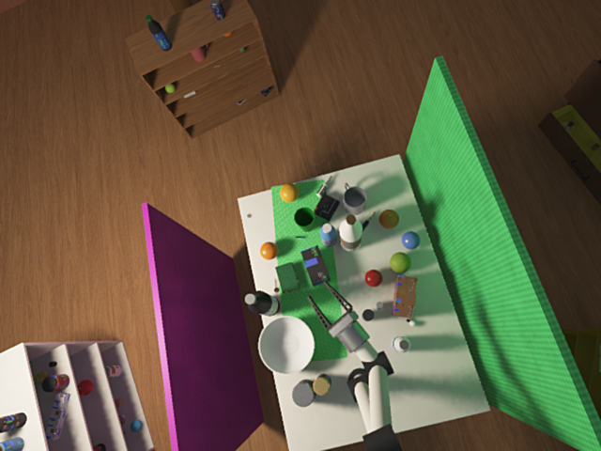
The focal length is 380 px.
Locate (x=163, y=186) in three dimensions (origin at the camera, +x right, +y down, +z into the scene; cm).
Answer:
(-96.4, -27.5, 268.8)

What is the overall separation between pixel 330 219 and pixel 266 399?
1316 millimetres

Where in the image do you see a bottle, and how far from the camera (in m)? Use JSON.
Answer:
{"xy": [350, 233], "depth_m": 1.242}

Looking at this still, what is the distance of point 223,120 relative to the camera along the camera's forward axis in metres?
2.766

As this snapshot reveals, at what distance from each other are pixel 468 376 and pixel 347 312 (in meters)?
0.547

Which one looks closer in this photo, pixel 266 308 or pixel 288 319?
pixel 266 308

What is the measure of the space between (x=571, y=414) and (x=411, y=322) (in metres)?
0.551

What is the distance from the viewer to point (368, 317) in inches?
51.11

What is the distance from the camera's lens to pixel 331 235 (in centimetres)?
133.5

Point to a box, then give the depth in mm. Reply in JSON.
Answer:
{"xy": [315, 266], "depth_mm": 1371}

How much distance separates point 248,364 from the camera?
2180mm

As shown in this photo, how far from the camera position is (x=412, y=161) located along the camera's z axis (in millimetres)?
1497

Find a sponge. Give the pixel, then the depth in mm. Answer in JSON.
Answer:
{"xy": [287, 277], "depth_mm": 1419}

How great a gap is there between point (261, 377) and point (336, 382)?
105.7 centimetres

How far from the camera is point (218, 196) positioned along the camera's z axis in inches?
102.90

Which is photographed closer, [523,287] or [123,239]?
[523,287]

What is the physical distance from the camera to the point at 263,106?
2766 millimetres

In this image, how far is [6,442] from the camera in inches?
58.99

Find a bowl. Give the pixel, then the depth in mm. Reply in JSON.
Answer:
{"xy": [285, 345], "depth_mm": 1377}

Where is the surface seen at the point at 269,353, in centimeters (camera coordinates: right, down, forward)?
(-11.2, 45.6, 135.6)
